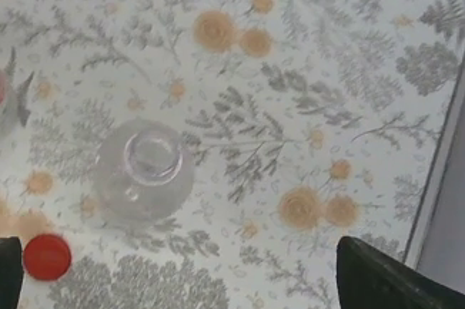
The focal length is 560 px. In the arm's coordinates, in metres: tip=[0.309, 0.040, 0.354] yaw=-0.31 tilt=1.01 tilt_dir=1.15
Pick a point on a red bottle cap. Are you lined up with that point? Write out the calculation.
Red bottle cap: at (47, 255)
Going straight down, the gripper lands at: (113, 247)
Offset right in the image ≈ -0.054 m
Offset up in the image ≈ -0.007 m
Image right, in the arm's axes = (cos(yaw), sin(yaw)) = (cos(-0.31), sin(-0.31)) = (0.952, -0.305)
Image up, in the arm's axes = (-sin(yaw), cos(yaw)) = (0.305, 0.952)
Move = offset right · image right + offset up · image up = -0.054 · (0.952, -0.305) + (-0.007) · (0.305, 0.952) = (-0.054, 0.010) m
Goal = tip + move = (0.309, 0.040) + (-0.054, 0.010) = (0.255, 0.050) m
Distance to move = √((-0.054)² + 0.010²) = 0.055 m
Lined up (within 0.02 m)? 0.055 ≥ 0.02, so no
